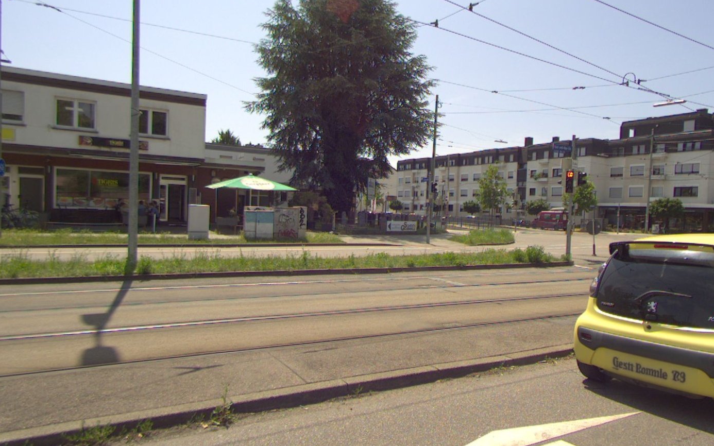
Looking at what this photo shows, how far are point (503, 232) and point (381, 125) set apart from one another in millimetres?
11415

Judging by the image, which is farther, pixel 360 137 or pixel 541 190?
pixel 541 190

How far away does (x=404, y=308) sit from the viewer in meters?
7.88

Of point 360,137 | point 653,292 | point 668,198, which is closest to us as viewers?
point 653,292

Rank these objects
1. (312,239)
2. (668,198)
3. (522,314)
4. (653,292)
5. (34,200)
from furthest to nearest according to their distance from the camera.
1. (668,198)
2. (34,200)
3. (312,239)
4. (522,314)
5. (653,292)

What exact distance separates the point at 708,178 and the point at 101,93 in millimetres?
66455

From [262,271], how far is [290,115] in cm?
2683

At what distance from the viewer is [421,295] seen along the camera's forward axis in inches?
353

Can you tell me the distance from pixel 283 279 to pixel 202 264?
1.79 m

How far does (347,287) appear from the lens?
388 inches

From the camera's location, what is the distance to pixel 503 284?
10.6 meters

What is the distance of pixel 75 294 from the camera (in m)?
8.04

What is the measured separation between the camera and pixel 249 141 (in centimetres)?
5882

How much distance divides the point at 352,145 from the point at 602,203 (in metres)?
47.2

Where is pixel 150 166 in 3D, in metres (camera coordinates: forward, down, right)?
(27.99, -2.96, -11.23)

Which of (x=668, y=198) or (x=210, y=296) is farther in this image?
(x=668, y=198)

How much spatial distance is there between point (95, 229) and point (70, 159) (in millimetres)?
6160

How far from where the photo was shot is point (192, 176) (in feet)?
95.4

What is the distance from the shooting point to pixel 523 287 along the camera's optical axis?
10278 millimetres

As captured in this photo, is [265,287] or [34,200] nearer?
[265,287]

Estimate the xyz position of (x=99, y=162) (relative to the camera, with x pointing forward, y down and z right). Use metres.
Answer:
(26.82, -3.02, -13.35)

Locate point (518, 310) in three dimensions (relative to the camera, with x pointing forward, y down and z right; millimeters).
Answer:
(7892, 1326, 2547)

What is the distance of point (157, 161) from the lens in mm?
28162
